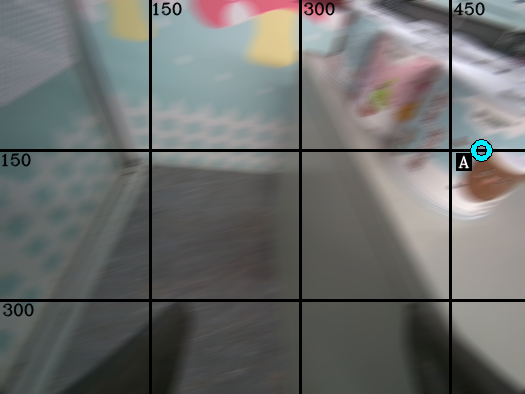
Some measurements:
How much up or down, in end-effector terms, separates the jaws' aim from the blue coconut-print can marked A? Up by 5.4 centimeters
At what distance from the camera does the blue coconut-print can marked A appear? 11.4 centimeters
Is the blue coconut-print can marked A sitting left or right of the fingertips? Right
